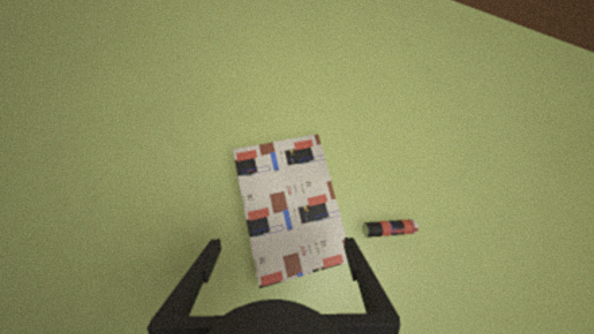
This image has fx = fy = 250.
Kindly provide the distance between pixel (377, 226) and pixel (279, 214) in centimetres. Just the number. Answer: 9.2
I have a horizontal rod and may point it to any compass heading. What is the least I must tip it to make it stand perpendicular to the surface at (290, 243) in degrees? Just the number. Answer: 90
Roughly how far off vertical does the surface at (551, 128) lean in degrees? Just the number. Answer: 90
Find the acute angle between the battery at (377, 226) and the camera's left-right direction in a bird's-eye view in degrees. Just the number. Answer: 4
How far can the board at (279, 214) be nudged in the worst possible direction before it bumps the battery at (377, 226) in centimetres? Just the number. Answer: 2.1
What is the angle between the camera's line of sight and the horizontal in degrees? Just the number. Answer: 75
